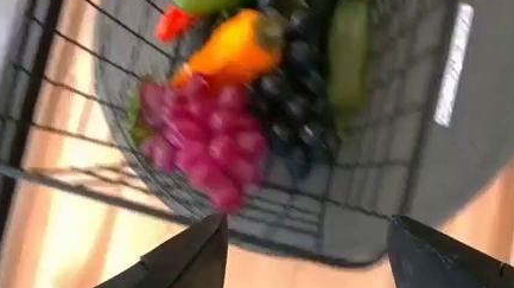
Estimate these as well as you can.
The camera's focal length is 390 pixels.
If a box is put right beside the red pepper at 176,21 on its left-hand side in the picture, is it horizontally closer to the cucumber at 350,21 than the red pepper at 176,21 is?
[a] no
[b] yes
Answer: [a]
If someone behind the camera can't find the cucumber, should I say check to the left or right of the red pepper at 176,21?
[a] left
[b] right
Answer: [b]
